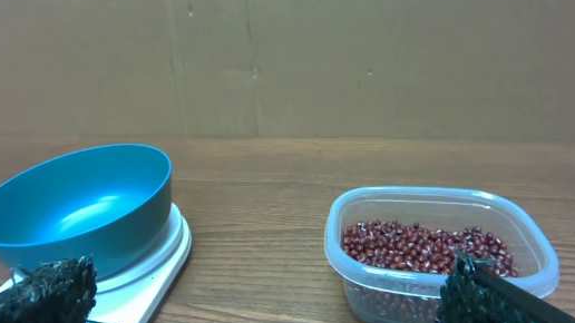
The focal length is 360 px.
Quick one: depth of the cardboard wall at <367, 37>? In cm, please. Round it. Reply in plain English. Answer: That's 55 cm.
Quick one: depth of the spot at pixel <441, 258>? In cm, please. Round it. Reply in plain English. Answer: That's 29 cm.
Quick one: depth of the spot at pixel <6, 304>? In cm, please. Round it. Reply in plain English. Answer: That's 6 cm.
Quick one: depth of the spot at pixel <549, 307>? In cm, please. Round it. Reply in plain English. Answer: That's 7 cm.
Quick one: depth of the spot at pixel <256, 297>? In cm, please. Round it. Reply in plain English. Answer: That's 33 cm.
